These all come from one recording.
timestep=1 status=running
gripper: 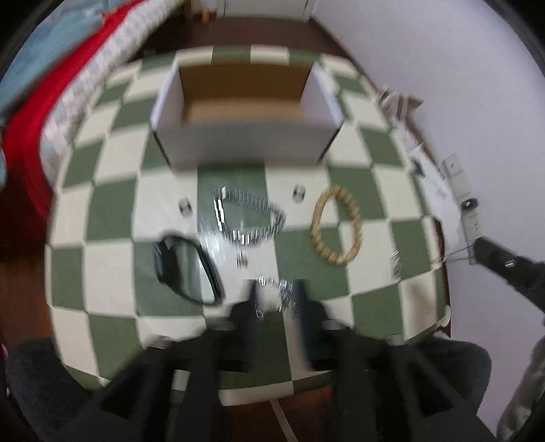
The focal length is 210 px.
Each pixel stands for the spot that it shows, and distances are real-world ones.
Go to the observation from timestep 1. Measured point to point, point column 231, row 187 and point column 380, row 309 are 21.8cm apart.
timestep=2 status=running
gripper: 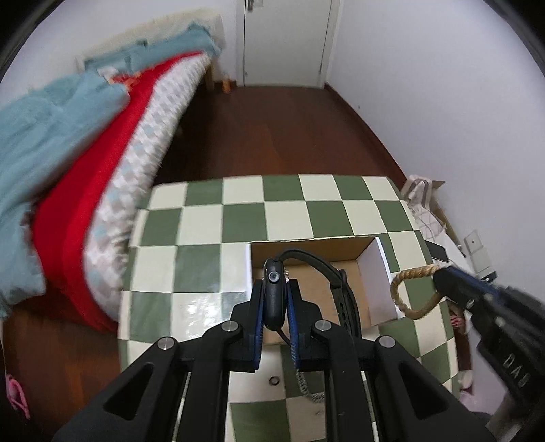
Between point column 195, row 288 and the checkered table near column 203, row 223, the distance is 11.2cm.
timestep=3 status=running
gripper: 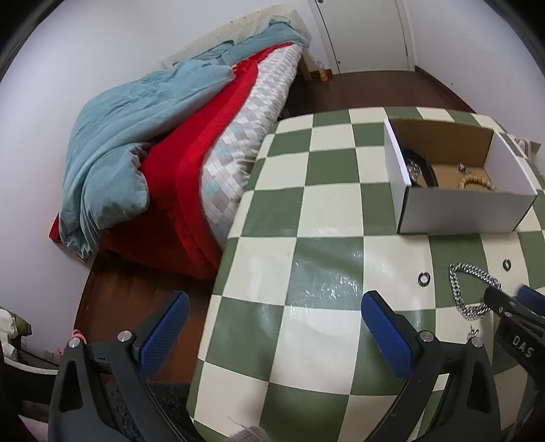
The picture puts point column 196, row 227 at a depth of 37.7cm.
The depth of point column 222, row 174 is 34.6cm.
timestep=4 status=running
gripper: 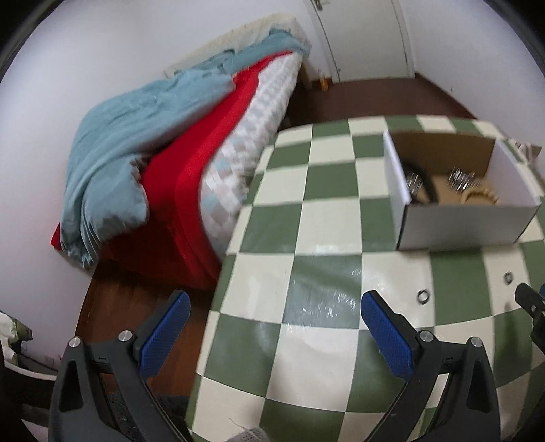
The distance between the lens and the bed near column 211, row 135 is 43.0cm.
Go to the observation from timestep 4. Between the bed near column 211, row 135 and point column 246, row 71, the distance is 105.5cm.
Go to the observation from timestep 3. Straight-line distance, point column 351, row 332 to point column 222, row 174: 30.8cm.
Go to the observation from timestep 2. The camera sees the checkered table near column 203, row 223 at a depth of 33.7cm.
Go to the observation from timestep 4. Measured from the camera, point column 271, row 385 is 15.5cm away.
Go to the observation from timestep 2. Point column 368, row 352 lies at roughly 6.5cm from the camera.
